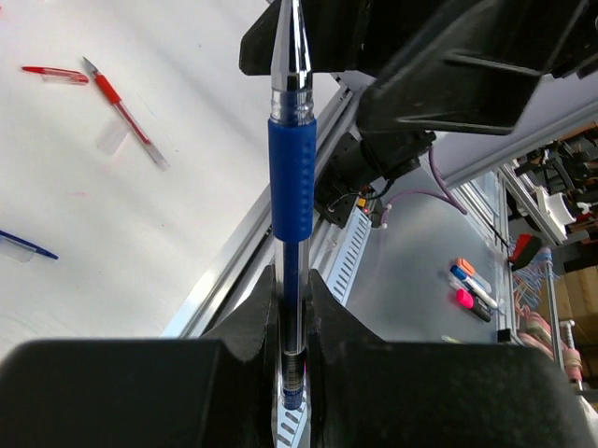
the red cap at (x=54, y=73) camera distance ... 337 millimetres.
distance from camera to the blue pen at (x=291, y=176) ... 82 millimetres.
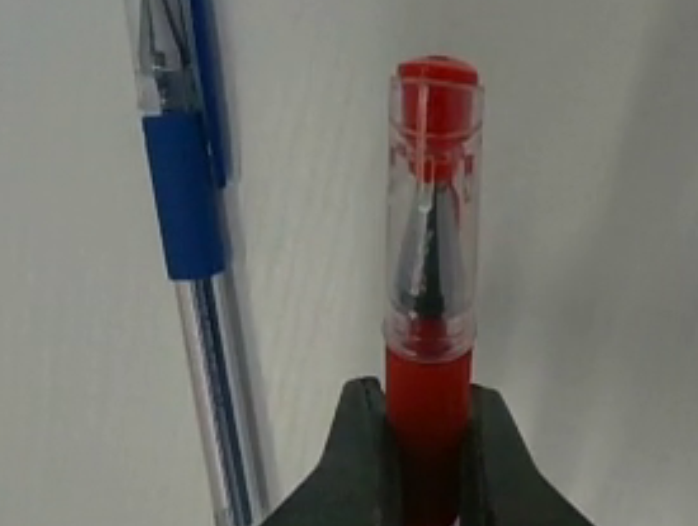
the blue cap at (x=163, y=11) camera distance ... 173 millimetres.
distance from camera to the blue pen at (x=189, y=265) ... 180 millimetres.
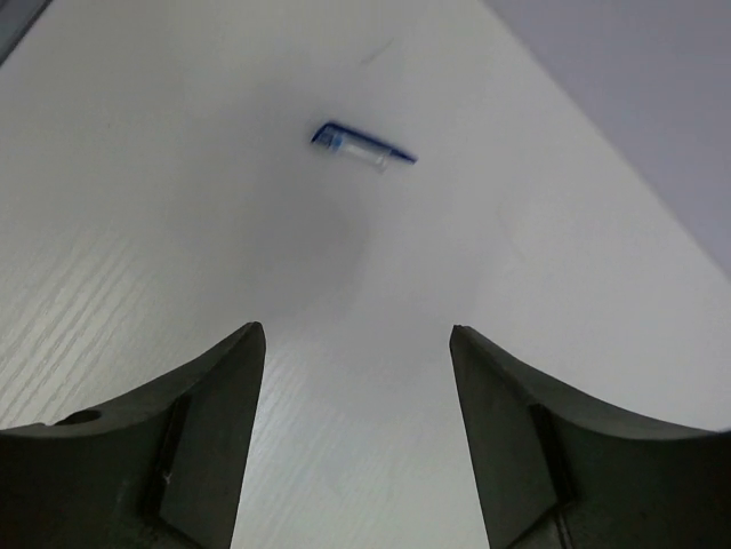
the blue pen cap at (x=363, y=148) camera distance ... 208 millimetres.
distance from camera to point (x=610, y=89) ... 230 millimetres.
